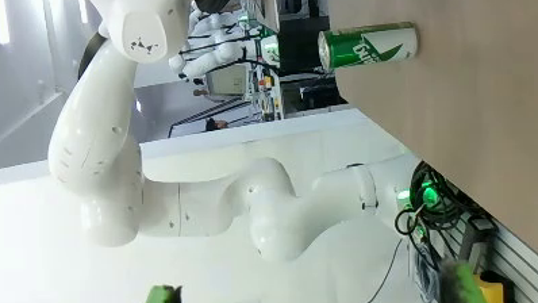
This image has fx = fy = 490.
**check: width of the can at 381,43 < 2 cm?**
No.

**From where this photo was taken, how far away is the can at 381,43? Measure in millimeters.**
642 mm.

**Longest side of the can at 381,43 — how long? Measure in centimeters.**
13.5 cm.

